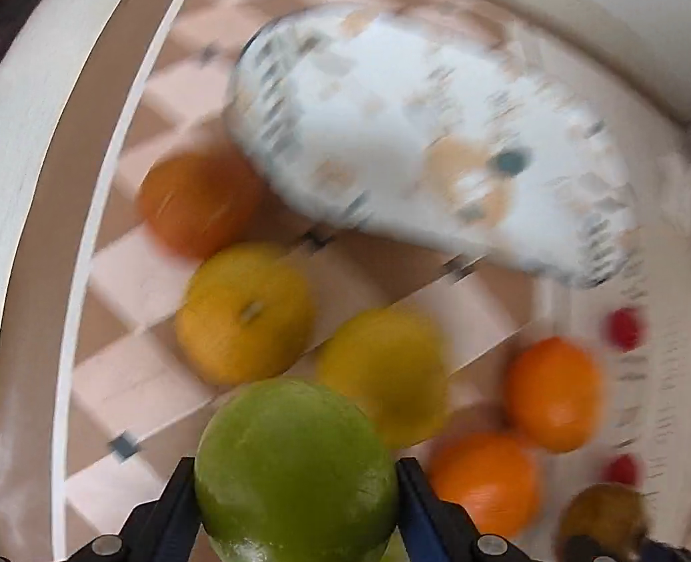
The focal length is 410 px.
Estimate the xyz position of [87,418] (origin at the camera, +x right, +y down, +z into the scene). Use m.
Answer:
(-0.134, 0.067, 0.173)

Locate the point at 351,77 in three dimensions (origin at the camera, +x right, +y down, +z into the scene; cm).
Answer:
(0.7, -13.1, 24.0)

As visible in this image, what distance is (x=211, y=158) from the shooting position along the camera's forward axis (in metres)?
0.166

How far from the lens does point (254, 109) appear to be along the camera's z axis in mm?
205

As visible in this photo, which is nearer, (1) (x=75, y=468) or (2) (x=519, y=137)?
(1) (x=75, y=468)

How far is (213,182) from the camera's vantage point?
0.162 metres

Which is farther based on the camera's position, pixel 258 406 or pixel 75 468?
pixel 75 468

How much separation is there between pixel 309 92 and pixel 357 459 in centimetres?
21.2

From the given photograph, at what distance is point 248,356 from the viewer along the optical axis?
0.157 meters

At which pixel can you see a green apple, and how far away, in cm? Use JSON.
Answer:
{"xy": [293, 485], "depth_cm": 8.1}

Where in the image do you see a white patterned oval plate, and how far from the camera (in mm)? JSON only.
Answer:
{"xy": [426, 139], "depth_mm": 244}

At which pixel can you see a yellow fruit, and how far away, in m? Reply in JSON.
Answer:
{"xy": [243, 312], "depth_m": 0.150}

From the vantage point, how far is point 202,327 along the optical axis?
0.157 m

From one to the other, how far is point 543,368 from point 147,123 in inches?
10.31

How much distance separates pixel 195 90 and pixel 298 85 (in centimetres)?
6.3

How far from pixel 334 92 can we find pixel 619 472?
0.319 meters

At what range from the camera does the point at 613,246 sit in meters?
0.244

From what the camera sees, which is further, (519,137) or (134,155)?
(519,137)

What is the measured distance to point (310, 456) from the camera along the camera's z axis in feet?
0.283

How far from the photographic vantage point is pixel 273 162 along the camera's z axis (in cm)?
19.6
